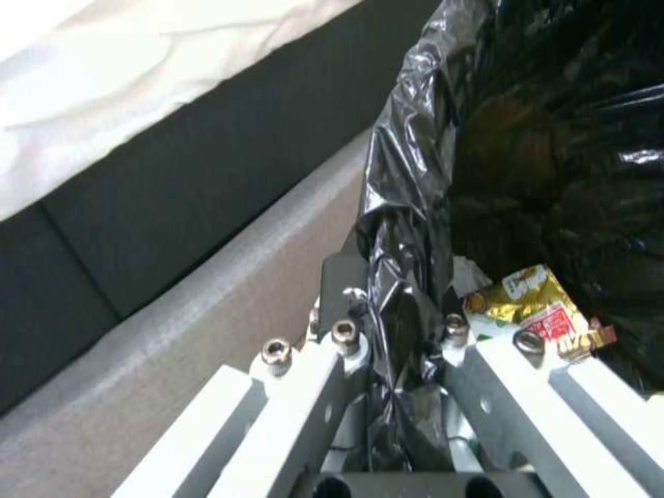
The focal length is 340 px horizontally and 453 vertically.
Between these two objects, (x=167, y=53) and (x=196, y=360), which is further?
(x=196, y=360)

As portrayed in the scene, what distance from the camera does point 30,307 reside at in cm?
30.2

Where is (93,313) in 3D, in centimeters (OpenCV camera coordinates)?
(-23.8, 4.6, 33.9)

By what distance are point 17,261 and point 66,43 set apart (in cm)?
14.9

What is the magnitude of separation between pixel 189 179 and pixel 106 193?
7.5 centimetres

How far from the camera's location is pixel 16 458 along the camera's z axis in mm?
333

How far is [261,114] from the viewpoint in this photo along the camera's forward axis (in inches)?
14.78

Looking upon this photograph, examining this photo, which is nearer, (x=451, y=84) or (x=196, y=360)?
(x=451, y=84)

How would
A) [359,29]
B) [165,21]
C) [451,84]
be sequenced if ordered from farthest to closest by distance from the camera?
[359,29] → [165,21] → [451,84]

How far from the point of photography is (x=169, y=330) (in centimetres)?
36.9

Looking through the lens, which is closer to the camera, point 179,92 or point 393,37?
point 179,92

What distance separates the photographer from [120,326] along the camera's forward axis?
0.362 meters

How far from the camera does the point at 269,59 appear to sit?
13.97 inches

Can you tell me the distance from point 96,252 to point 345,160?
0.307 m

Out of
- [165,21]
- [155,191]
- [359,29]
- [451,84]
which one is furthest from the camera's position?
[359,29]

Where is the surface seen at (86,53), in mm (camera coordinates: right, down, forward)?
(-173, -107, 239)

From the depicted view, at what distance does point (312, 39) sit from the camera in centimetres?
37.7

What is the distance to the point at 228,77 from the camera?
32.3 centimetres

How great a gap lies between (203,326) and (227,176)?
0.432 feet

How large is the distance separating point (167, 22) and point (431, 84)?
0.247 metres

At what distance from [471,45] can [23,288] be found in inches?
14.56

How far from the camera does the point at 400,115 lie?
11.0 centimetres

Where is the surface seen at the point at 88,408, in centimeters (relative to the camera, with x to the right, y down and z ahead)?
(-25.0, 12.1, 34.7)
